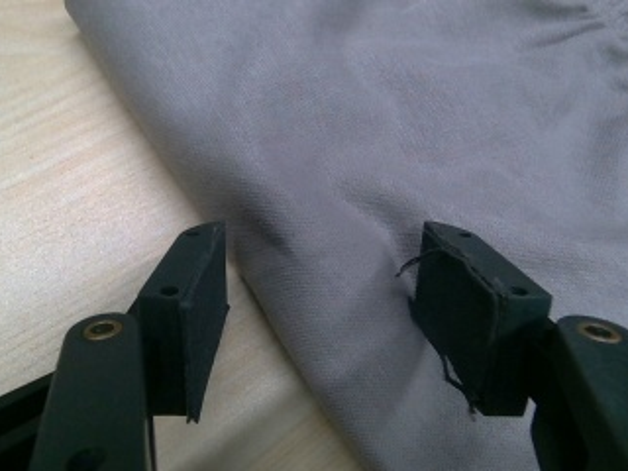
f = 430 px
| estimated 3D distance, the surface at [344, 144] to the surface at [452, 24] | 0.076 m |
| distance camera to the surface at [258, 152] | 0.096 m |
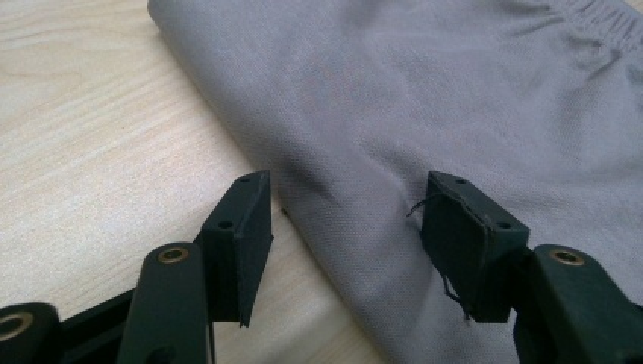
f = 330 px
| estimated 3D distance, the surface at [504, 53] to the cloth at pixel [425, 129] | 0.064 m |
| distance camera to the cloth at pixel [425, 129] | 0.110 m |
